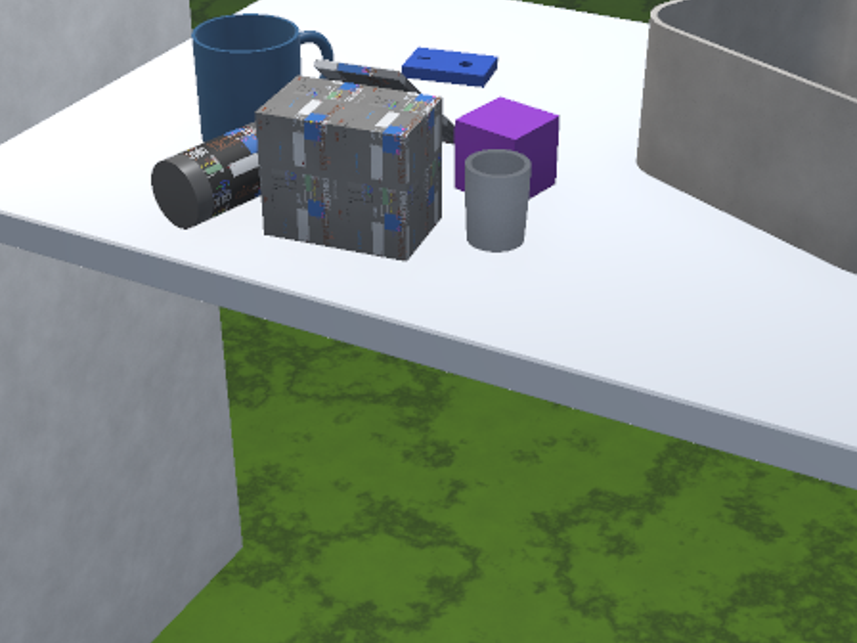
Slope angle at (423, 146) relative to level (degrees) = 90 deg
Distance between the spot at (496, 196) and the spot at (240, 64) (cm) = 25.7 cm
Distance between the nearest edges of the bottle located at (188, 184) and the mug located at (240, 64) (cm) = 2.6 cm
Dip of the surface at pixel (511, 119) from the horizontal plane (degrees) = 0 deg
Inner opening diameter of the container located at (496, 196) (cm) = 3.8 cm
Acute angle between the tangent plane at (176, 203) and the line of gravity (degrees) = 0 deg
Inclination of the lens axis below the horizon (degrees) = 31 deg
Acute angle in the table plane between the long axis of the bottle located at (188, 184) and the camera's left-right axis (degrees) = 48 deg
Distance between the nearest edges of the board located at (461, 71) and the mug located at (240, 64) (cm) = 10.0 cm
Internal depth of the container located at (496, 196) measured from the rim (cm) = 5.5 cm
